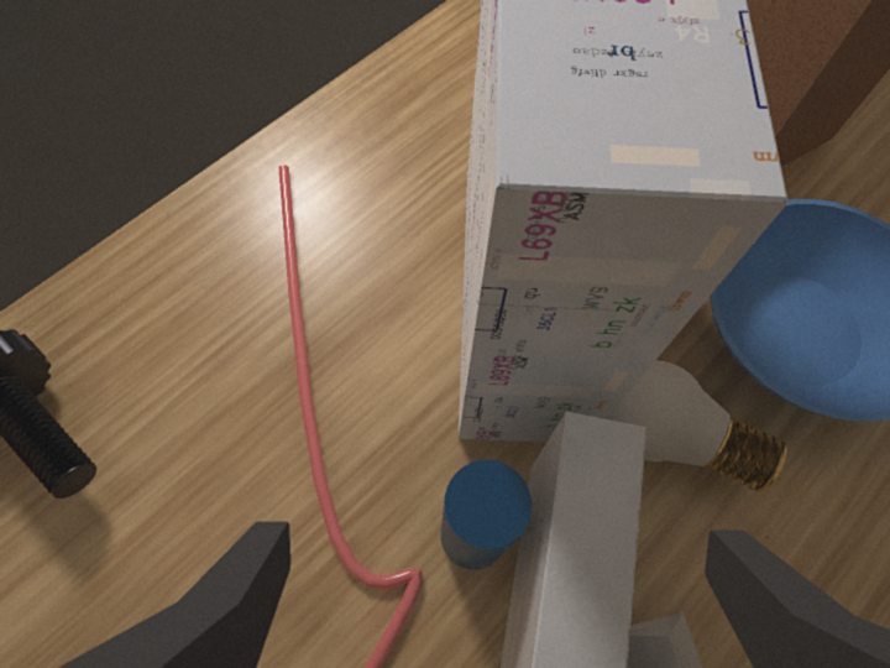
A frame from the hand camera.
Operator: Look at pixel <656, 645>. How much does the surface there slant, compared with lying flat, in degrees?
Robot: 90 degrees
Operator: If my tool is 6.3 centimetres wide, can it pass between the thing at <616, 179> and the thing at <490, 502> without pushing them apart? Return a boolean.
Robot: False
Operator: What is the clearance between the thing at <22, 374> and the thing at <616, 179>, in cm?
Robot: 15.7 centimetres
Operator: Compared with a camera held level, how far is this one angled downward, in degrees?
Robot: 66 degrees
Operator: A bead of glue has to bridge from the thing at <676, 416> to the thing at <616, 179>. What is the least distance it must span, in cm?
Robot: 0.5 centimetres
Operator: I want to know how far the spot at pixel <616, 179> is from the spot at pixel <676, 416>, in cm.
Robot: 16.6 centimetres
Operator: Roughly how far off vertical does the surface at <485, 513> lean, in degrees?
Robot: 90 degrees
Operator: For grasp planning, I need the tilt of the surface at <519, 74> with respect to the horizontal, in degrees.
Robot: 0 degrees
